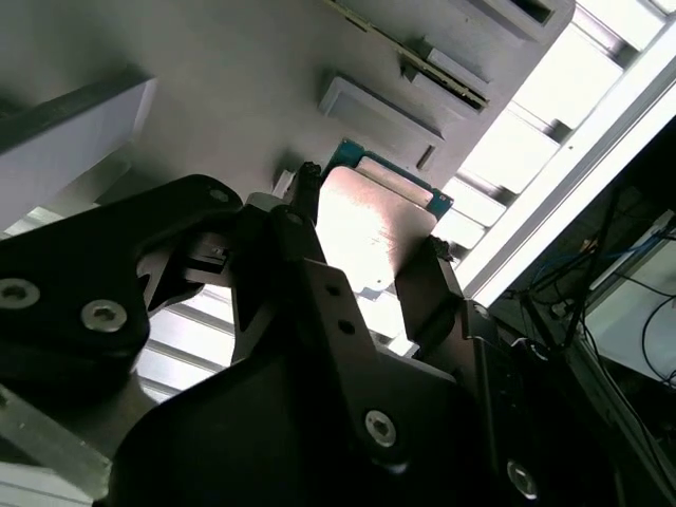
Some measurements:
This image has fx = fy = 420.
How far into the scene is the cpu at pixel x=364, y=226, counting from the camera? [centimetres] 14.4 centimetres
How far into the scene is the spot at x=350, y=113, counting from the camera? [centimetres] 18.0 centimetres
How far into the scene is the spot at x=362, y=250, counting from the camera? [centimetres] 14.9 centimetres
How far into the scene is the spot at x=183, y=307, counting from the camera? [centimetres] 26.6 centimetres
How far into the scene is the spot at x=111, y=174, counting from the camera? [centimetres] 20.9 centimetres
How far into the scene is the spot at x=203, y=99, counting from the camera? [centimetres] 18.9 centimetres
